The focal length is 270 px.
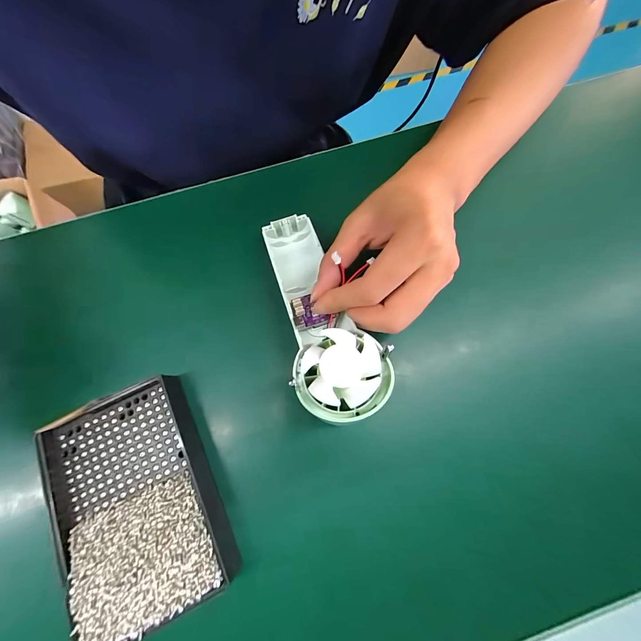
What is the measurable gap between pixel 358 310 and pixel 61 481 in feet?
0.76

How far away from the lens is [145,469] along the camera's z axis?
18.5cm

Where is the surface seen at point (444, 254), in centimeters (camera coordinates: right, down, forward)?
(7.3, -3.9, 16.0)

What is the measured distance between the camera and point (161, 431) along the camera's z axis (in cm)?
19.2

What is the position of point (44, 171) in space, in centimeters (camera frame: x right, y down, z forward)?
(-80.4, -43.5, 79.8)

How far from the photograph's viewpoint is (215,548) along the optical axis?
164 millimetres

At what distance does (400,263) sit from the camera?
15.6cm

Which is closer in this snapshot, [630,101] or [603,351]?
[603,351]

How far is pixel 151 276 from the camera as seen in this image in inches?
12.34

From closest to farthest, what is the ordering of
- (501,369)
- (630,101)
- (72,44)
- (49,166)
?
(72,44) → (501,369) → (630,101) → (49,166)

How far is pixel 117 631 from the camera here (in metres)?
0.15

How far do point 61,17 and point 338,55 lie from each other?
19.0 centimetres

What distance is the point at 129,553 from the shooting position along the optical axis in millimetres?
165

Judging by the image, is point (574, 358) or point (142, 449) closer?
point (142, 449)

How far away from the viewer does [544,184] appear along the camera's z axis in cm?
62.6

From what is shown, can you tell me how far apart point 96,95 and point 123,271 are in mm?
158

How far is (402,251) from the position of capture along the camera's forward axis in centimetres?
15.4

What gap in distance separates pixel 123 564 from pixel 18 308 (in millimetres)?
240

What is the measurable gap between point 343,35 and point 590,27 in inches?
8.03

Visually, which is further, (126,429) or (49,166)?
(49,166)

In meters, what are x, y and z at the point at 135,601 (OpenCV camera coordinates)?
(-0.105, 0.160, 0.156)

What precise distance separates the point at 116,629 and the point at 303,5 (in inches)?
16.27

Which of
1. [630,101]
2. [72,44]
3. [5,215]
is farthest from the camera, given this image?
[5,215]
